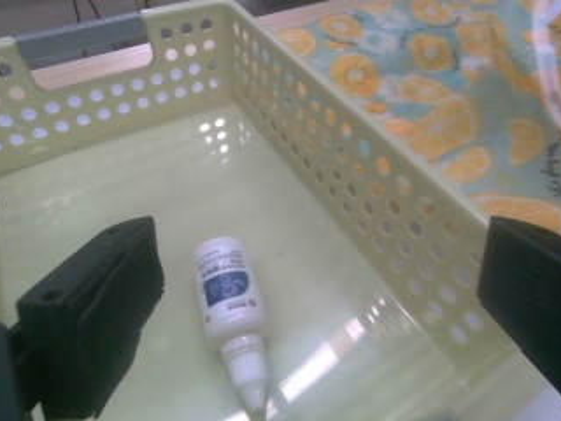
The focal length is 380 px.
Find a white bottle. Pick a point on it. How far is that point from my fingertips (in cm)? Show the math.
Where the fingertips would meet: at (313, 235), depth ~ 11.4 cm
White bottle: at (232, 309), depth ~ 17.8 cm
Ahead = object depth - fingertip depth = 17.8 - 11.4 = 6.4 cm
Right of the fingertips ~ -3.2 cm
Down from the fingertips ~ 3.9 cm
Distance = sqrt(ahead**2 + right**2 + down**2) = sqrt(6.4**2 + (-3.2)**2 + 3.9**2) = 8.1 cm
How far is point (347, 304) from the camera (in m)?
0.214
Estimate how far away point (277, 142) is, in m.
0.281
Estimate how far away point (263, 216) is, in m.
0.251
